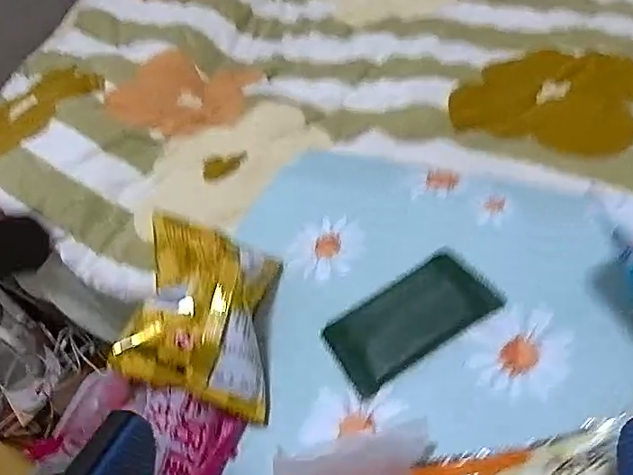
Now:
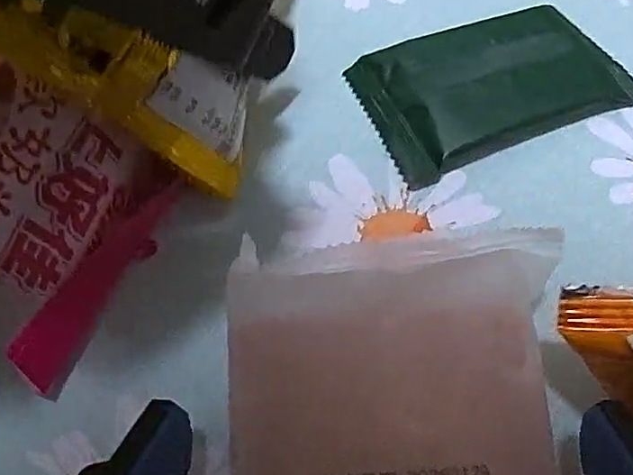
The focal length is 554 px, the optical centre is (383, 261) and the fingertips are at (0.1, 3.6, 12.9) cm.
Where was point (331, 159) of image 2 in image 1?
[320, 390]
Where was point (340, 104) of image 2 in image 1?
[320, 355]
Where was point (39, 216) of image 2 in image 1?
[174, 446]
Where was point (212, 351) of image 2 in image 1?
out of view
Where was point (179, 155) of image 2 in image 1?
[234, 405]
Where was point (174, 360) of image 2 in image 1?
out of view
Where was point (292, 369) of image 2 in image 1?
out of view
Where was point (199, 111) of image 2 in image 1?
[237, 382]
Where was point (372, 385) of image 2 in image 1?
out of view
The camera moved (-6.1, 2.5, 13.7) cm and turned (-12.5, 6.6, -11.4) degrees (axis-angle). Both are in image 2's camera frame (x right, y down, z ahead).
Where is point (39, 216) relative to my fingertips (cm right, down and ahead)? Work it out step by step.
Match in image 1: (174, 446)
Lens distortion: too large to triangulate
Estimated depth ≈ 12.0 cm
Right of the camera ≈ -8.7 cm
Down from the camera ≈ -1.1 cm
Offset = (right, down, depth) - fingertips = (-8.7, -1.1, 12.0) - (0.1, 3.6, 12.9) = (-8.8, -4.7, -0.9) cm
Is that point where the fingertips would close? no
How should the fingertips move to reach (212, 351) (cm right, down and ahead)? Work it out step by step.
Match in image 1: out of view, so can't triangulate
Estimated depth ≈ 13.6 cm
Right of the camera ≈ -4.4 cm
Down from the camera ≈ 2.3 cm
Offset = (right, down, depth) - fingertips = (-4.4, 2.3, 13.6) - (0.1, 3.6, 12.9) = (-4.5, -1.3, 0.7) cm
Is that point where the fingertips would close? maybe
